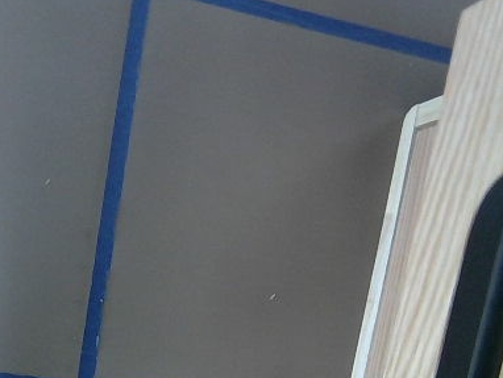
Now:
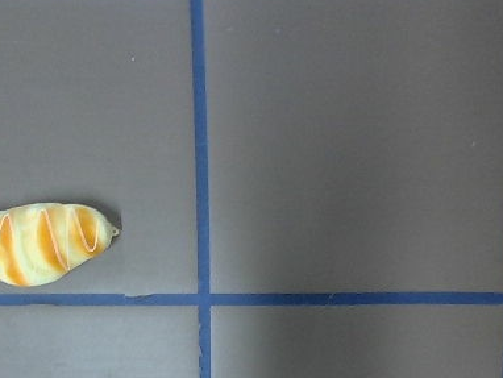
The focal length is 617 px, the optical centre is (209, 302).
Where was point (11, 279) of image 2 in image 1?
out of view
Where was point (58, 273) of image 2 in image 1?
out of view
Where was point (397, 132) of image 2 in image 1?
out of view
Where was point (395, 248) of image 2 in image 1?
out of view
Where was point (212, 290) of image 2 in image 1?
out of view
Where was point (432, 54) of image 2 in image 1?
[1, 52]
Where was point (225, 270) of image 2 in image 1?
out of view
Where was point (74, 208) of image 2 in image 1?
out of view
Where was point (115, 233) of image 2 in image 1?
out of view
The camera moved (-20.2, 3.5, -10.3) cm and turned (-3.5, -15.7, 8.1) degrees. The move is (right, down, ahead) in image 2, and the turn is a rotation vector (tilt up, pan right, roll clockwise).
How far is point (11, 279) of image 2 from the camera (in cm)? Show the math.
Same point in image 1: out of view, so can't triangulate
Depth ≈ 47.0 cm
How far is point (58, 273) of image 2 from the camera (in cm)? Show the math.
Same point in image 1: out of view, so can't triangulate
Depth ≈ 46.6 cm
